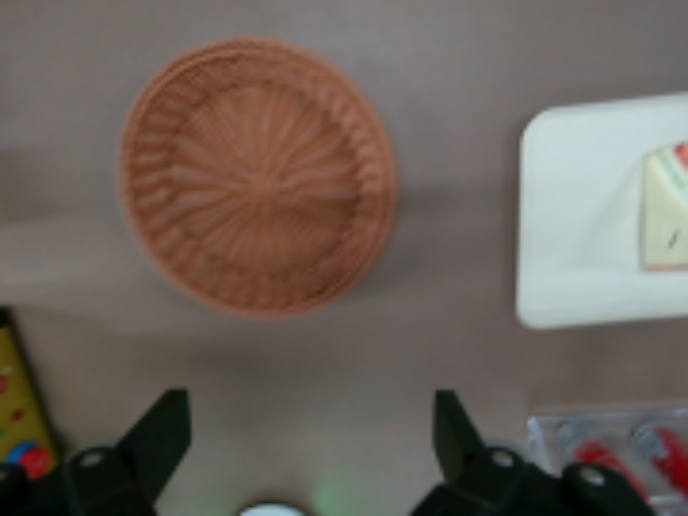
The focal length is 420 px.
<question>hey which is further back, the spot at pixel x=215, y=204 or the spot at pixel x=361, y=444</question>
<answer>spot at pixel x=361, y=444</answer>
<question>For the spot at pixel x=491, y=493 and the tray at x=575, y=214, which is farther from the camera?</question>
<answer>tray at x=575, y=214</answer>
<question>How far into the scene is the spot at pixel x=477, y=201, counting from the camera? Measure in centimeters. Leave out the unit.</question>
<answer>49.0</answer>
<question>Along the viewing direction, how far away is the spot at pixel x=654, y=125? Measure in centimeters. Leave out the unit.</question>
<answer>45.6</answer>
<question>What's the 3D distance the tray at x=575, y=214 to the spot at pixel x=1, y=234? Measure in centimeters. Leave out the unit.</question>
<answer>70.1</answer>
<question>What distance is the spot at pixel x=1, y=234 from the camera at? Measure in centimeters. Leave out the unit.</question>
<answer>51.5</answer>
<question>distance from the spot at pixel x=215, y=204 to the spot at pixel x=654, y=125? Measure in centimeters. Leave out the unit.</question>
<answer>50.0</answer>
